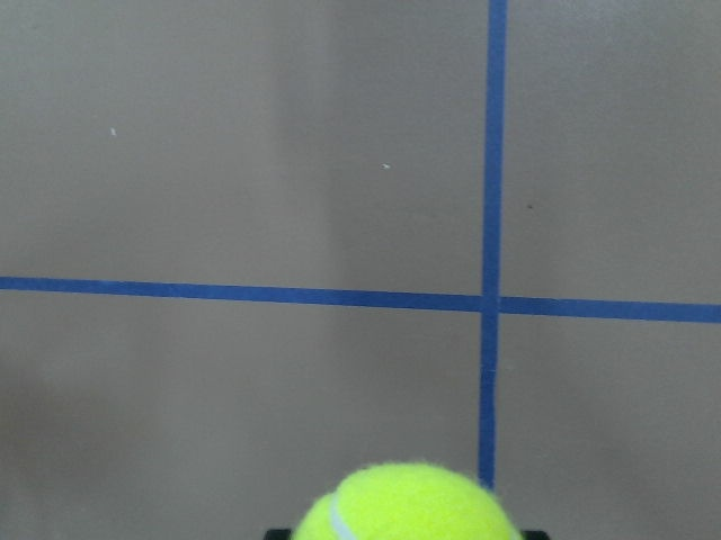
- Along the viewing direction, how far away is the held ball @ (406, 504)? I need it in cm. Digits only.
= 12.9
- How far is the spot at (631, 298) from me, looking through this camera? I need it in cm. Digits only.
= 29.5
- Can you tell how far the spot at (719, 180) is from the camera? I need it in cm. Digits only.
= 27.9
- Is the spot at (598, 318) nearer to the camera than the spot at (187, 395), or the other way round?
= spot at (598, 318)
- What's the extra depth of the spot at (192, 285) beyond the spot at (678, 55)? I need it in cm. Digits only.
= 9.0
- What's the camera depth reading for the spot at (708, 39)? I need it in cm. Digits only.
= 27.5
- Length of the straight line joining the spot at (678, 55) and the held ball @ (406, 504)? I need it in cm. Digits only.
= 28.0
